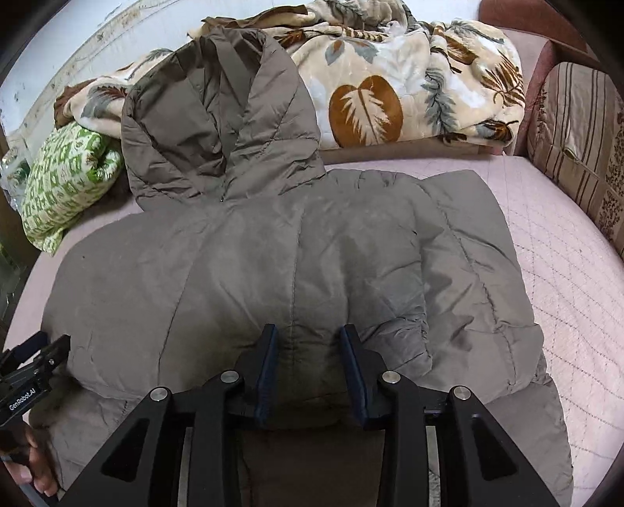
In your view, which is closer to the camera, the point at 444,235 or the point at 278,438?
the point at 278,438

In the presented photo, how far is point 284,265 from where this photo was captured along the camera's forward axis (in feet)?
0.43

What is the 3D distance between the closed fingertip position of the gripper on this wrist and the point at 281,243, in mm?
55

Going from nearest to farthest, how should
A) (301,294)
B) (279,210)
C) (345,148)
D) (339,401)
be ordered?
(339,401)
(301,294)
(279,210)
(345,148)

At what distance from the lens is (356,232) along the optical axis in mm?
133

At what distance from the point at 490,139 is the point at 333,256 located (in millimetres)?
384

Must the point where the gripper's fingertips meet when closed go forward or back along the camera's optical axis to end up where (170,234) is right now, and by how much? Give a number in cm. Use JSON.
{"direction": "forward", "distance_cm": 3.4}

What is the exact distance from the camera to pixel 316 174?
0.26 m

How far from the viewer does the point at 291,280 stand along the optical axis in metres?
0.12

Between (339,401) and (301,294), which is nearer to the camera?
(339,401)

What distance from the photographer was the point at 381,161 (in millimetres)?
340

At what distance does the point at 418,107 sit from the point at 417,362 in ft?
1.09

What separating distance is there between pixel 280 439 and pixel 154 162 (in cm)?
32.8

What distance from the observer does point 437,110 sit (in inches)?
10.09

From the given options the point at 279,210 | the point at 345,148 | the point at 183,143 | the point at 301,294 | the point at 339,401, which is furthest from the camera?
the point at 345,148

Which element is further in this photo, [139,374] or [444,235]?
[444,235]

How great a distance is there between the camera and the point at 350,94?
0.28 metres

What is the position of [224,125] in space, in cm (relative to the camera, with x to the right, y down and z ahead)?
(-11.1, -19.0, 26.4)

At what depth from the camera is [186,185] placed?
271 mm

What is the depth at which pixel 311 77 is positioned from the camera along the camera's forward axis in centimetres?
27.5

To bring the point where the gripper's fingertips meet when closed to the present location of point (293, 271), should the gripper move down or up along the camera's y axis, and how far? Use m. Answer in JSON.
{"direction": "up", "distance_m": 0.035}

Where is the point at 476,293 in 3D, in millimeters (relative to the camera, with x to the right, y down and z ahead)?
(95, 14, 110)

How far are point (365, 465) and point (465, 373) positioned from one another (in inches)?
2.67

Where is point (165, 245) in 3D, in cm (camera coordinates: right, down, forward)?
(-10.6, -1.7, 15.5)

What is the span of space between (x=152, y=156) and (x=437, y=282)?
33.8 centimetres

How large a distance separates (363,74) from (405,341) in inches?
14.32

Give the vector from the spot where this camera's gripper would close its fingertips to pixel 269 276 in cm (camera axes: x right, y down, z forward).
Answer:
(-2.2, -3.2, 0.0)
